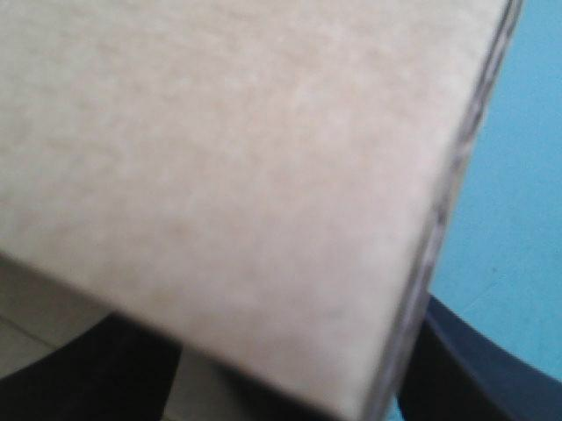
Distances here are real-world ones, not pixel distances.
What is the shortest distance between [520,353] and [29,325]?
9.76 inches

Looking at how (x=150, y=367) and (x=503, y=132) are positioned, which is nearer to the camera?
(x=150, y=367)

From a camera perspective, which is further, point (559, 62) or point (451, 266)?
point (559, 62)

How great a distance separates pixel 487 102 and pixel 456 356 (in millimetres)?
239

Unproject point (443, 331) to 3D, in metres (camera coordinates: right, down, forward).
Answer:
(0.035, 0.030, 0.092)

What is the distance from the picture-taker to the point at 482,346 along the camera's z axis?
8.6cm

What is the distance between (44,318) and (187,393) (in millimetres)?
90

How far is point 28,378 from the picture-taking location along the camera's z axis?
7.1cm

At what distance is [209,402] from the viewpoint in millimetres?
205

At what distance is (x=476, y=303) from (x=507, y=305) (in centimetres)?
1.5

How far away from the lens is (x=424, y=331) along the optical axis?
3.64 inches

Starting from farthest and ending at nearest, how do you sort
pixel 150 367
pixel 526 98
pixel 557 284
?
pixel 526 98
pixel 557 284
pixel 150 367

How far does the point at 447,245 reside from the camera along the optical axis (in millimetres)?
237

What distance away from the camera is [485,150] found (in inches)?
10.37

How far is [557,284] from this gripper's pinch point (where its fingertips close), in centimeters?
17.4

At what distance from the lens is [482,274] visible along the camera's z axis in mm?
229

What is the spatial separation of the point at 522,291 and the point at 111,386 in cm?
21.4

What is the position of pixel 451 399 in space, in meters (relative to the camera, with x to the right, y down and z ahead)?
(0.031, 0.038, 0.080)

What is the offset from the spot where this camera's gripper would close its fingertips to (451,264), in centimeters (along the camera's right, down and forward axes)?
(9.0, 0.7, 10.9)

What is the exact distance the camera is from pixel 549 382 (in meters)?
0.070

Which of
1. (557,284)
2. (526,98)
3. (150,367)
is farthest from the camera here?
(526,98)

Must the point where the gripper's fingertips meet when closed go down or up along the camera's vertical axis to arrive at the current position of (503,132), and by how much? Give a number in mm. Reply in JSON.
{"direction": "up", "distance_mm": 68}

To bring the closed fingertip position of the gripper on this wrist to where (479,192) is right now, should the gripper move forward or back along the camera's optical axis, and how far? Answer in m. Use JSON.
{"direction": "forward", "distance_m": 0.128}

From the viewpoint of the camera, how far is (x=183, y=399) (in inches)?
8.12

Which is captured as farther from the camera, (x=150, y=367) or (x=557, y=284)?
(x=557, y=284)

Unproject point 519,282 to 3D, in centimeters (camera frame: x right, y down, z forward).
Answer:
(12.3, 4.8, 22.5)

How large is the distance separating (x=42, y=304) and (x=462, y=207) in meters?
0.237
